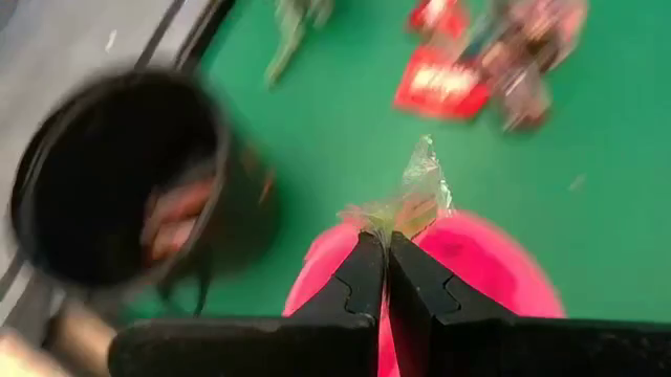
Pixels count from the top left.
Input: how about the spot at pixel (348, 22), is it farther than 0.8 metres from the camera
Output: no
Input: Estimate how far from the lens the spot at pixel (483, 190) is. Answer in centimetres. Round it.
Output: 31 centimetres
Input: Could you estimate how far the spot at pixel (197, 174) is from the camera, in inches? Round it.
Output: 13 inches
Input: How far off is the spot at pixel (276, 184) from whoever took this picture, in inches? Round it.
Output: 14 inches
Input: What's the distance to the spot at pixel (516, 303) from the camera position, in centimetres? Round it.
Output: 18 centimetres
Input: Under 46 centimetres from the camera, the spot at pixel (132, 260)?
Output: yes
